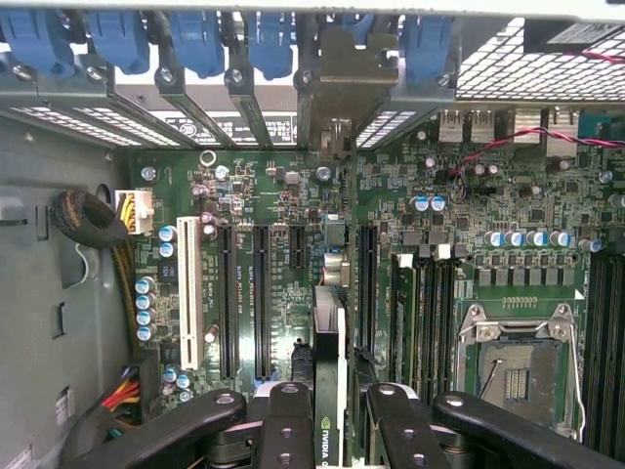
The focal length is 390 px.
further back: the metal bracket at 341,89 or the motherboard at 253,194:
The motherboard.
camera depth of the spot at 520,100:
18.8 cm.
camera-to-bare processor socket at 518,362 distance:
23.6 cm.
